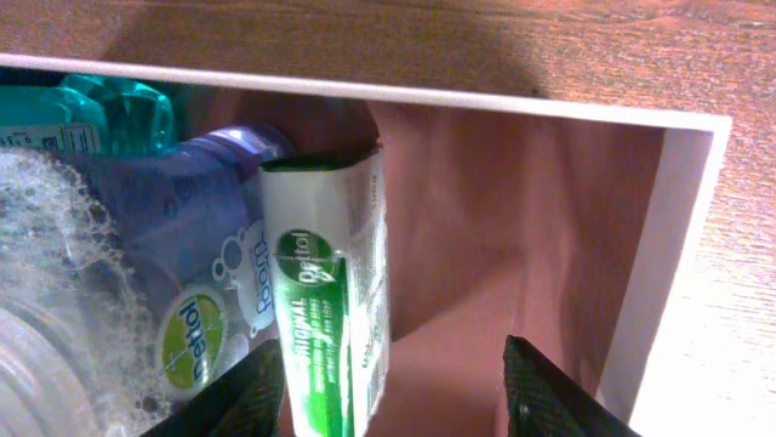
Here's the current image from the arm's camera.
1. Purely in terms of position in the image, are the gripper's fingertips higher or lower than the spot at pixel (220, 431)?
higher
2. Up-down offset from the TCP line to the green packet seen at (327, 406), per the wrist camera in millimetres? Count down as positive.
24
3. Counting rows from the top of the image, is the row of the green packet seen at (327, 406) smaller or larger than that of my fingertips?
larger
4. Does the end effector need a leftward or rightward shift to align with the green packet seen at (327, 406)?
left
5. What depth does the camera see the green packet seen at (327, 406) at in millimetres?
112
